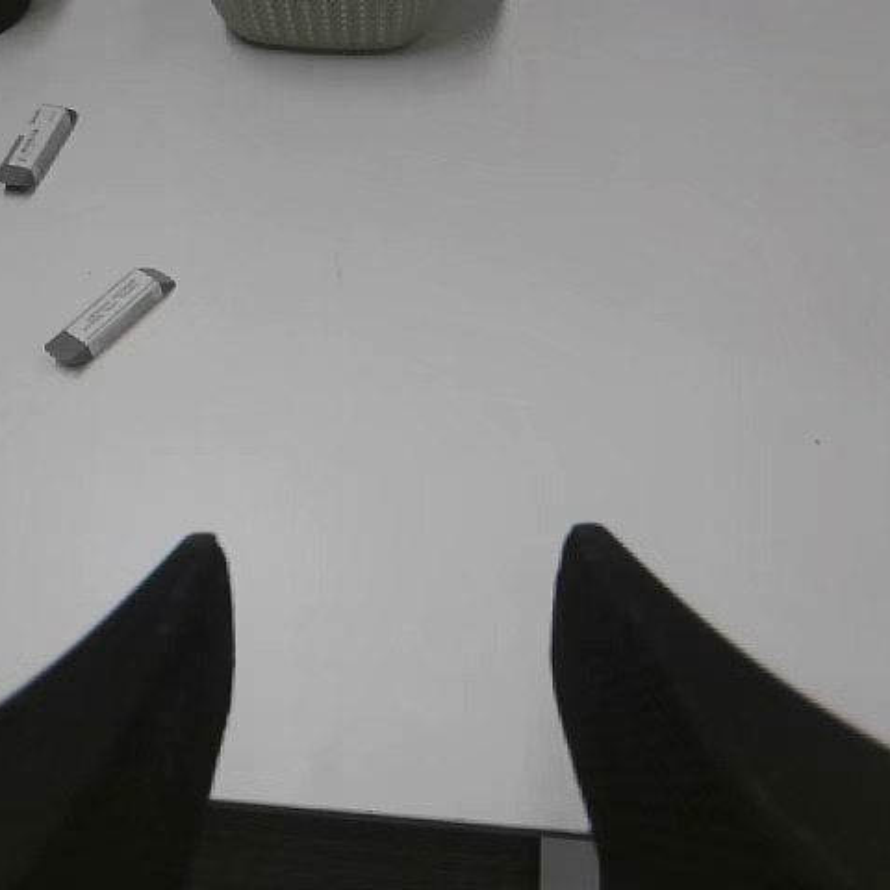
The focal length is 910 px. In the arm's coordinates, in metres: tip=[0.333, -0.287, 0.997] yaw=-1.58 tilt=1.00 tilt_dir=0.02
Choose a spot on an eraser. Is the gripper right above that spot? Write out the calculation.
Eraser: pixel (38, 147)
Spot straight below the gripper: (419, 845)
Gap right in the picture ≈ -0.182 m
Gap up in the picture ≈ 0.320 m
Picture right, in the arm's axes = (cos(yaw), sin(yaw)) = (cos(-1.58), sin(-1.58)) = (-0.009, -1.000)
Picture up, in the arm's axes = (-sin(yaw), cos(yaw)) = (1.000, -0.009)
Move = gap right × picture right + gap up × picture up = -0.182 × (-0.009, -1.000) + 0.320 × (1.000, -0.009) = (0.322, 0.179) m
Goal = tip + move = (0.333, -0.287) + (0.322, 0.179) = (0.655, -0.108) m
Distance to move = √(0.322² + 0.179²) = 0.368 m
Lined up (within 0.02 m)? 0.368 ≥ 0.02, so no
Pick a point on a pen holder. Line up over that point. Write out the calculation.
Pen holder: pixel (342, 26)
Spot straight below the gripper: (419, 845)
Gap right in the picture ≈ -0.030 m
Gap up in the picture ≈ 0.398 m
Picture right, in the arm's axes = (cos(yaw), sin(yaw)) = (cos(-1.58), sin(-1.58)) = (-0.009, -1.000)
Picture up, in the arm's axes = (-sin(yaw), cos(yaw)) = (1.000, -0.009)
Move = gap right × picture right + gap up × picture up = -0.030 × (-0.009, -1.000) + 0.398 × (1.000, -0.009) = (0.398, 0.026) m
Goal = tip + move = (0.333, -0.287) + (0.398, 0.026) = (0.731, -0.261) m
Distance to move = √(0.398² + 0.026²) = 0.399 m
Lined up already (within 0.02 m)? 0.399 ≥ 0.02, so no
